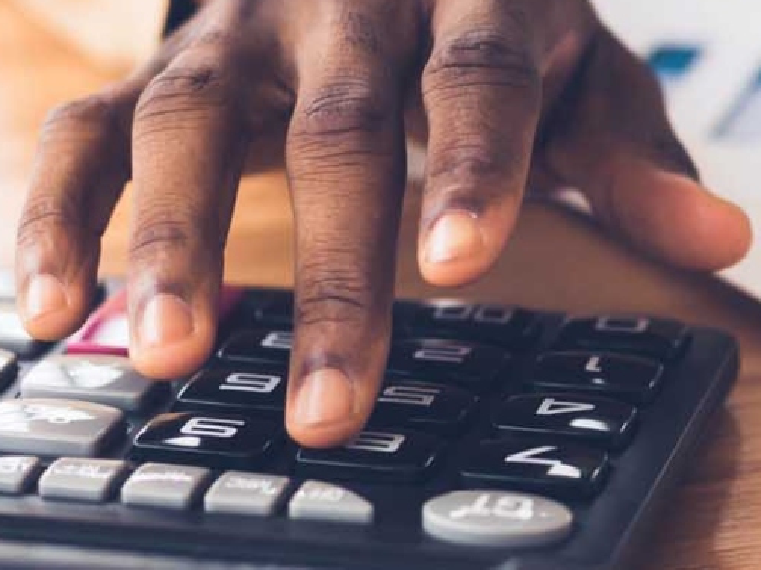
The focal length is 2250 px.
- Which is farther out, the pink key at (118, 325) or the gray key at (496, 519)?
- The pink key.
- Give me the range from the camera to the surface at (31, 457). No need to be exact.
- 12 inches.
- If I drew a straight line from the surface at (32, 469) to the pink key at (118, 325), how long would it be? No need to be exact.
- 2 inches.
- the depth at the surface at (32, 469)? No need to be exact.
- 12 inches.
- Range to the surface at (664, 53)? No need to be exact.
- 17 inches.
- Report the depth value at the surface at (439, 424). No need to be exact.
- 12 inches.
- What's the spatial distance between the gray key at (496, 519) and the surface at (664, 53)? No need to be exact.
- 7 inches.
